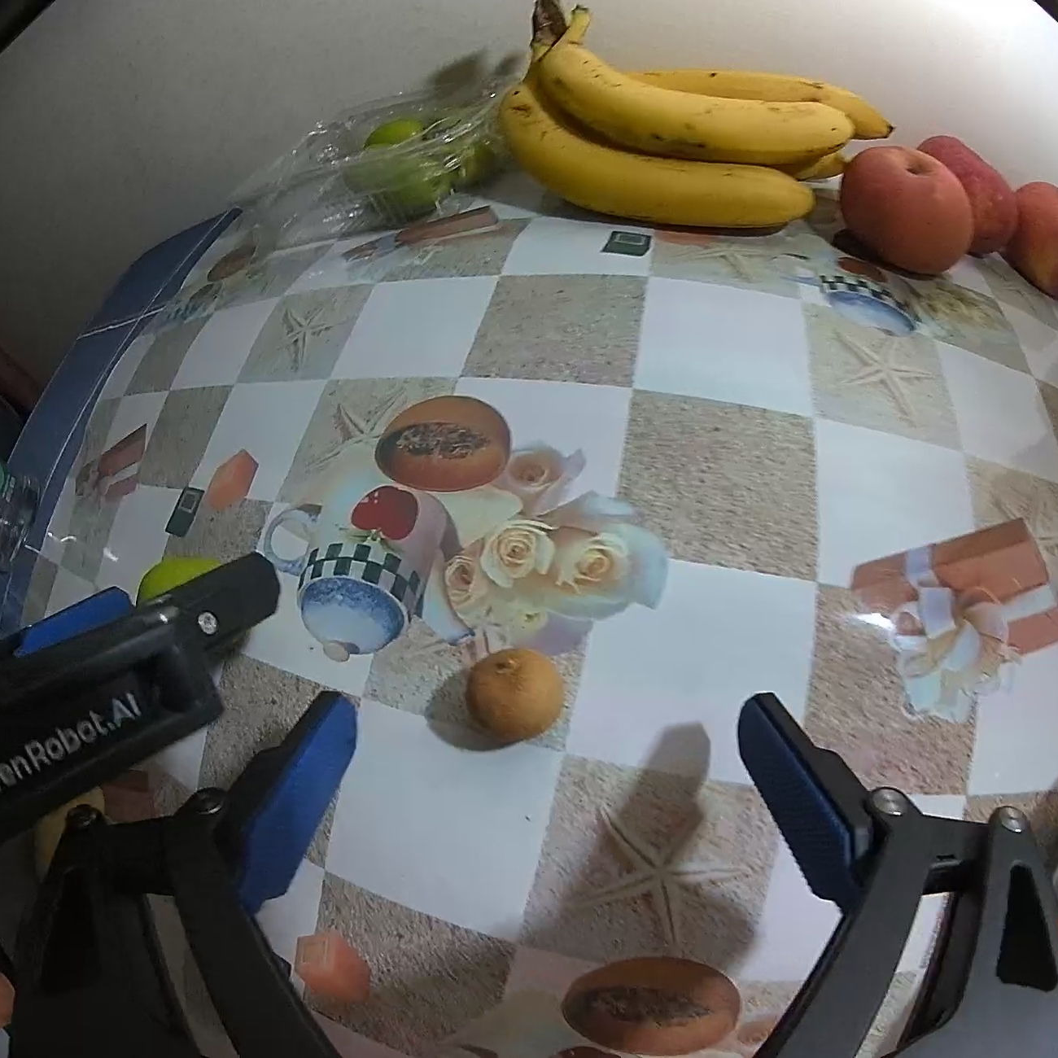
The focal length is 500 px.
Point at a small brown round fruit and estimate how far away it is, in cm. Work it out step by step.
Pixel: (515, 688)
Edges: (467, 704), (563, 684)
Size in the image = √((563 - 467)² + (704 - 684)²) = 98 px
Physical size ≈ 2.5 cm
Distance = focal length · physical size / size in the image = 500 · 2.5 / 98 = 12.8 cm
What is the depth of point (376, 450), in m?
0.180
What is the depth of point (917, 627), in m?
0.124
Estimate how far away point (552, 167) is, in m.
0.193
